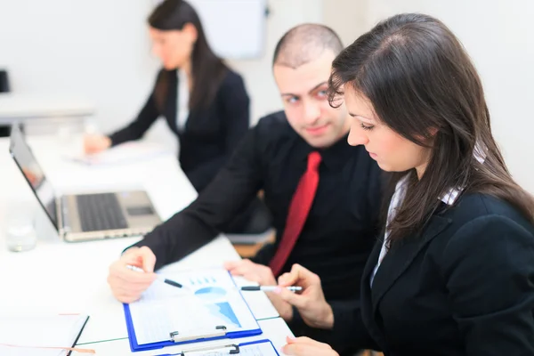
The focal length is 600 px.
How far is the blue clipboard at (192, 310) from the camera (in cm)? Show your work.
Opposite edges: (125, 319), (247, 304)
True size ≈ 22.2 cm
Size in the image = √((247 − 125)² + (319 − 304)²) = 123 px
Depth = focal length × true size / size in the image = 600 × 22.2 / 123 = 108.3 cm
